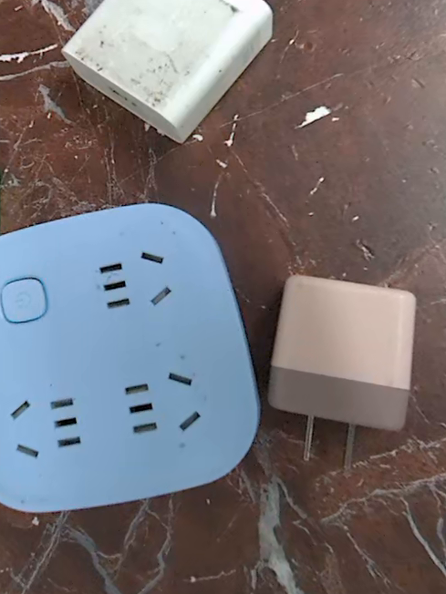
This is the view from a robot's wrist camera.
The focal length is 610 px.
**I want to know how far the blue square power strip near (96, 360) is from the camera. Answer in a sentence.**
The camera is 21.4 cm from the blue square power strip near (96, 360).

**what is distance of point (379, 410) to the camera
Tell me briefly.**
About 21.4 cm.

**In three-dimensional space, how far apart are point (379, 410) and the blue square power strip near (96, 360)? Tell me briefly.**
roughly 8.9 cm

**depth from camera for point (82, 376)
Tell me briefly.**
About 21.4 cm from the camera.

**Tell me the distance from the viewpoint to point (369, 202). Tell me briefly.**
Around 24.3 cm.

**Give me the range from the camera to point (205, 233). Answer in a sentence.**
Its depth is about 21.6 cm.

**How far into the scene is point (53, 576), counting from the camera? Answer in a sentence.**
Point (53, 576) sits about 24.3 cm away.

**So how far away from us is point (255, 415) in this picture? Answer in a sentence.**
It's roughly 21.3 cm from the lens.

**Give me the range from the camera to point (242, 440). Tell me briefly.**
Close to 21.2 cm.

